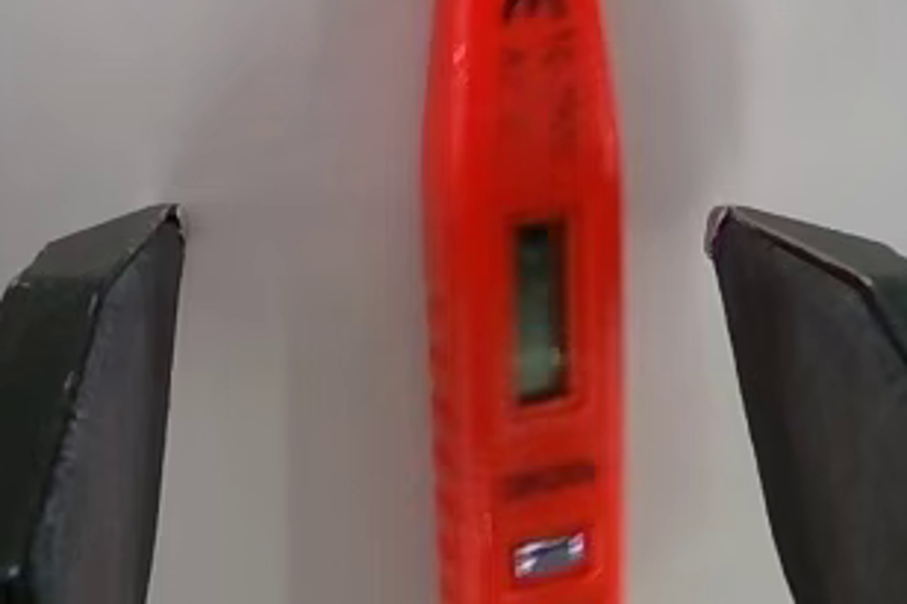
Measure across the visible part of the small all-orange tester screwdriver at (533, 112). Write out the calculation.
True span ≈ 1.6 cm
Edge pixels: (427, 114), (612, 112)
Span in pixels = √((612 - 427)² + (114 - 112)²) = 185 px
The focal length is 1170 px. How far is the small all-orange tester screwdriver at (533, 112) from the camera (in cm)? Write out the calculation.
Distance from the camera = focal length × true span / span in pixels = 1170 × 1.6 / 185 = 10.1 cm
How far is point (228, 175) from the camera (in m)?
0.103
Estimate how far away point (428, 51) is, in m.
0.103
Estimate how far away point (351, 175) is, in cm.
10.5
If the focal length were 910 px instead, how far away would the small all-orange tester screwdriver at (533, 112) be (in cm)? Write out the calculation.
Distance from the camera = focal length × true span / span in pixels = 910 × 1.6 / 185 = 7.9 cm
